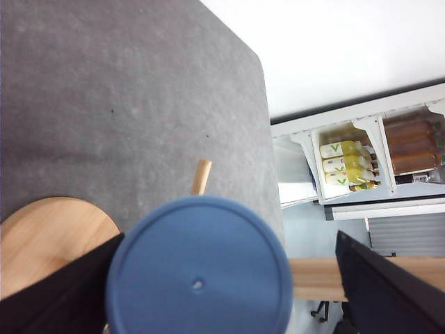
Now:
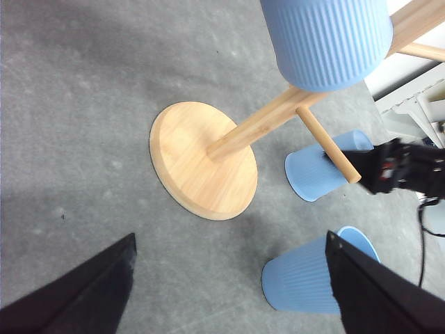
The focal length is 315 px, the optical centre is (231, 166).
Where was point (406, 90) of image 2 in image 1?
[304, 122]
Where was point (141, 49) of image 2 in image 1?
out of view
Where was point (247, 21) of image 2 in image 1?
[162, 63]
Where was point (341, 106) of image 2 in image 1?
[241, 162]
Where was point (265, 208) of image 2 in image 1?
hidden
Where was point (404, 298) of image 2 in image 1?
on the gripper
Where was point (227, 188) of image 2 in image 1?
hidden
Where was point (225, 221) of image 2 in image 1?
out of view
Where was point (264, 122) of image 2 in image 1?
hidden
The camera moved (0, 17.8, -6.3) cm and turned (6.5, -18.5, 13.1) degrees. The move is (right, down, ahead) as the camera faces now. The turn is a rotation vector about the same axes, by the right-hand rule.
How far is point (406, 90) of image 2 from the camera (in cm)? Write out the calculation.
Match in image 1: (304, 122)
Lens distortion: small
With the camera's turn undone = (304, 122) rotated by (-6.5, 18.5, -13.1) degrees = (412, 125)
Disparity in y = 125 - 90 = 35 px
Pixels from centre = 125 - 166 = -41 px
Depth = (focal length * move down - pixels from centre * move ahead) / disparity = (315 * 17.8 - (-41) * (-6.3)) / 35 = (5607 - 258.3) / 35 = 5348.7 / 35 = 152.8 cm
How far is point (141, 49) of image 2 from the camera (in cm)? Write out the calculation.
Match in image 1: out of view, so can't triangulate
Estimated depth ≈ 39.2 cm
